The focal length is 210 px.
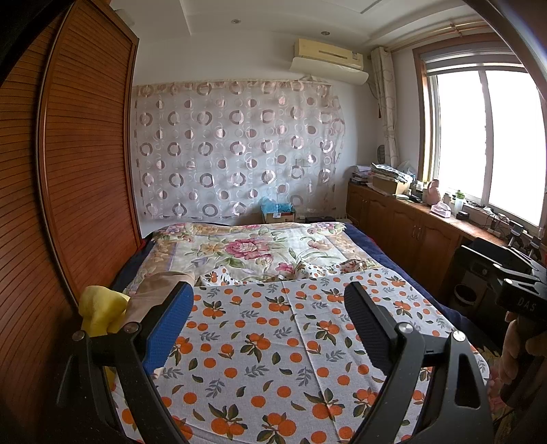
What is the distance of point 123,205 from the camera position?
98.7 cm

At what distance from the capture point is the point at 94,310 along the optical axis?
0.382 meters

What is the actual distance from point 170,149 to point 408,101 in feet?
8.176

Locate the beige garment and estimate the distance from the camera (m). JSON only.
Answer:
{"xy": [157, 285], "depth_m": 0.410}

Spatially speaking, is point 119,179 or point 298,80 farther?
point 298,80

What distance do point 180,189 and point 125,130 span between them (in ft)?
3.547

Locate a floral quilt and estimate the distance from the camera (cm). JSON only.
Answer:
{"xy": [253, 246], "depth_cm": 126.2}

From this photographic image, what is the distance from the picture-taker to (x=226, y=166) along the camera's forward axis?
1998 mm

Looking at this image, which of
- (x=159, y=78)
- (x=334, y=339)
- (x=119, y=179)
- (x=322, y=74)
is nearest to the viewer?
(x=334, y=339)

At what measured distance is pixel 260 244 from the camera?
1297mm

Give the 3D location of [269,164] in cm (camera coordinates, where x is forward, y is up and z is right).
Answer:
(207.2, 66.4, 1.4)

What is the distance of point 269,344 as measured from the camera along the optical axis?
33.4 cm

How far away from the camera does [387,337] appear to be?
68mm

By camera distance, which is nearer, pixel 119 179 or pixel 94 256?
pixel 94 256

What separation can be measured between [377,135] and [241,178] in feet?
5.581

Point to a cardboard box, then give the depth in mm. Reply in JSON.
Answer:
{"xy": [277, 213], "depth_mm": 2051}

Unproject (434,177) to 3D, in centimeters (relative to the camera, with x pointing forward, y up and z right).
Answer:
(154.9, 51.7, 163.1)

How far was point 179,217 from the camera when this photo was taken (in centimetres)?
208.9

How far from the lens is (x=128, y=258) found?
101.1cm

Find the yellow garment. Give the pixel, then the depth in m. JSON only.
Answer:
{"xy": [99, 307], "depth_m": 0.392}

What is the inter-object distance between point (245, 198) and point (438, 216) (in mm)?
1781

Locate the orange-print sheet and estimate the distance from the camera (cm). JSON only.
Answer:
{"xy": [267, 342], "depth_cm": 33.8}
